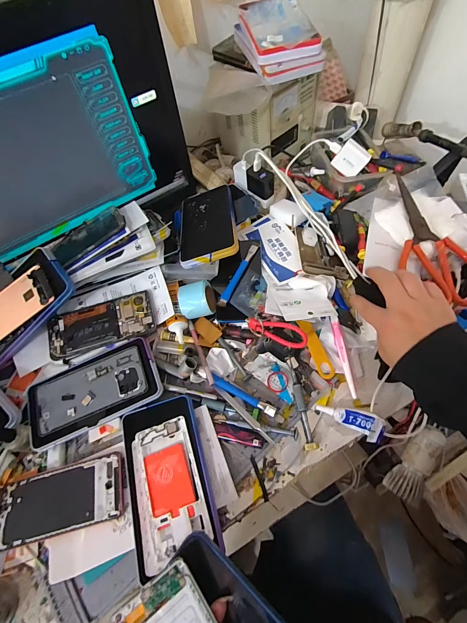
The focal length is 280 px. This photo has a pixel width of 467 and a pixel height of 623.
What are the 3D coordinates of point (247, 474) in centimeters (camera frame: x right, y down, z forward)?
(1.8, 21.1, 36.7)

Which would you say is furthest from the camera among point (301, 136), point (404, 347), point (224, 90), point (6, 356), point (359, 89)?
point (359, 89)

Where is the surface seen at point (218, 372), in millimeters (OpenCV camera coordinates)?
(-22, 90, 414)

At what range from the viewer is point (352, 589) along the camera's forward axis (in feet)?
1.60

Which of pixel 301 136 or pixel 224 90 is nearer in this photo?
pixel 224 90

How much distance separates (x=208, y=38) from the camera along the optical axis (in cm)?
58.2

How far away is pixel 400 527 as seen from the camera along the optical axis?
36.07 inches

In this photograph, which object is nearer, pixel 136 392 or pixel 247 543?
pixel 136 392

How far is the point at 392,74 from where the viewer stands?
0.63 metres

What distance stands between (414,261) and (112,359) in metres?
0.47

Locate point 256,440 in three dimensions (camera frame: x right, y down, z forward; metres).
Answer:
(0.030, 0.169, 0.372)

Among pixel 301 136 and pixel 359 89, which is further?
pixel 359 89

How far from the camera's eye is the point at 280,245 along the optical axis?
20.02 inches

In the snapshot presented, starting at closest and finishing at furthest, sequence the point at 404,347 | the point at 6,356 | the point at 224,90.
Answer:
the point at 404,347, the point at 6,356, the point at 224,90

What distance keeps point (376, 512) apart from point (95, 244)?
3.731 feet

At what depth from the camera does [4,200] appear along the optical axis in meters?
0.51

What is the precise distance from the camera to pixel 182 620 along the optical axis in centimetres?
23.9

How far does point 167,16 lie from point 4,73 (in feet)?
1.13

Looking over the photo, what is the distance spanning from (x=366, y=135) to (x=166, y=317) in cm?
55.6

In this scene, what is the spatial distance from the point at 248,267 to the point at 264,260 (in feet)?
0.12

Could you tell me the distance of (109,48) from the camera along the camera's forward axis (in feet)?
1.14

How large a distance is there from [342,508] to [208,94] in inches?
32.33

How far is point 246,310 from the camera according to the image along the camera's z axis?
1.438 ft
